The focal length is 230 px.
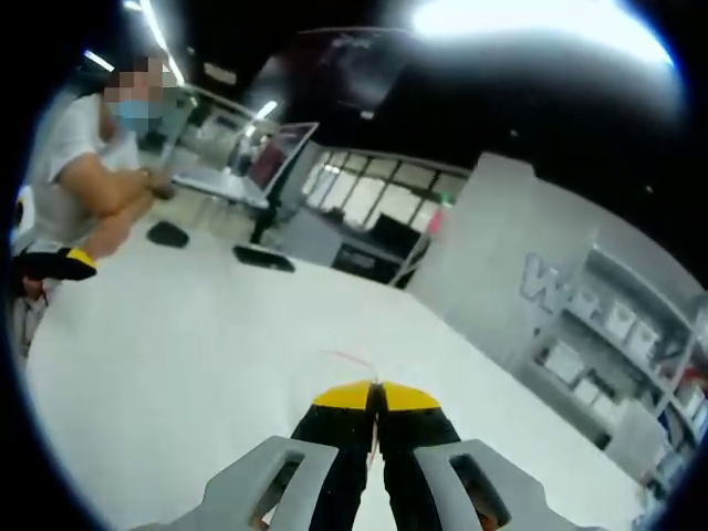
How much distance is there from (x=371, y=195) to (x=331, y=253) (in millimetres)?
2729

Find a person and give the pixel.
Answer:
[83,166]

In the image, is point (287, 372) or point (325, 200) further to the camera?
point (325, 200)

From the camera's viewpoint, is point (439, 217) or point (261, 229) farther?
point (439, 217)

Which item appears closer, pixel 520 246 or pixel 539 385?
pixel 539 385

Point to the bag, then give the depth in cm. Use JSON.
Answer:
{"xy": [350, 360], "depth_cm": 38.3}

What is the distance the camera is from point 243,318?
32.2cm

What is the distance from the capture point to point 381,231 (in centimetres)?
370.0

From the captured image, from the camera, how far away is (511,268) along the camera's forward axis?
222.1 centimetres

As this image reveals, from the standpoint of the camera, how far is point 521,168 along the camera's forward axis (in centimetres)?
221.7

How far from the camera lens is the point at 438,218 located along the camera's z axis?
2.630 meters

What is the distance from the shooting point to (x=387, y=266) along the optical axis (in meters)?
2.726

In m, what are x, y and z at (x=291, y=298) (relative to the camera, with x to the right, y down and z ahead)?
(-0.163, 0.049, 0.474)

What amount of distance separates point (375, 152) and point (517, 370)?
469.1cm

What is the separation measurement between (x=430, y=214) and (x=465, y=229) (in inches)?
47.89

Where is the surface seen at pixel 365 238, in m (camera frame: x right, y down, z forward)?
(-0.042, -0.422, 2.686)

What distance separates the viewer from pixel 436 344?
26.90 inches

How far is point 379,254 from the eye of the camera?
2511mm

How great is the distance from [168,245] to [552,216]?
300.4 cm
